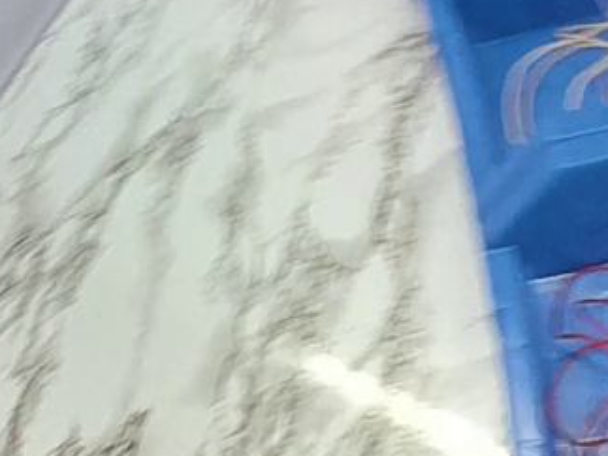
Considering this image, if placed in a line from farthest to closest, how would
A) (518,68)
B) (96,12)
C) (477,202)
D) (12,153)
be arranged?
(96,12)
(12,153)
(518,68)
(477,202)

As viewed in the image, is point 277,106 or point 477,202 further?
point 277,106

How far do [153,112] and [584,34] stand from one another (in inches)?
11.88

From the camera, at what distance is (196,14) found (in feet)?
1.57

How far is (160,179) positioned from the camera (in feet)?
1.39

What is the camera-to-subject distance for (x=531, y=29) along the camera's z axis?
1.185 feet

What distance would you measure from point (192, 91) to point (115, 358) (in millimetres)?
196

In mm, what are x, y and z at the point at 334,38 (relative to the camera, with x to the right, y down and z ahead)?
(21, -128, 418)

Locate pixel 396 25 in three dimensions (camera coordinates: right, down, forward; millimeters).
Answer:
(62, -133, 404)

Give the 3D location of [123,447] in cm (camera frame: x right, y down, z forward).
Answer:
(-10.7, 13.2, 35.5)

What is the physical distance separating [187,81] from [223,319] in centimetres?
18.6

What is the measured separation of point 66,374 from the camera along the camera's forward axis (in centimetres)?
38.9

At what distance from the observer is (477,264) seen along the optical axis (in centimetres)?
32.4

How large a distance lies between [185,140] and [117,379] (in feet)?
0.55

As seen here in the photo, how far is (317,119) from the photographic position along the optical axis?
39.7cm

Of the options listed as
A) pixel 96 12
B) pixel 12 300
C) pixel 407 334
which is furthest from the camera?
pixel 96 12

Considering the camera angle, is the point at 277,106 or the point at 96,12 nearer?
the point at 277,106

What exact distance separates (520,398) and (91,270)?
0.29 m

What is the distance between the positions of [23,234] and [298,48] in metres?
0.25

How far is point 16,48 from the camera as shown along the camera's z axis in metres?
0.56

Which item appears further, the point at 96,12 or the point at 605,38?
the point at 96,12

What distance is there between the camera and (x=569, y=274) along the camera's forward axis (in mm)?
300

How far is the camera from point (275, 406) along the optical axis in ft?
1.09
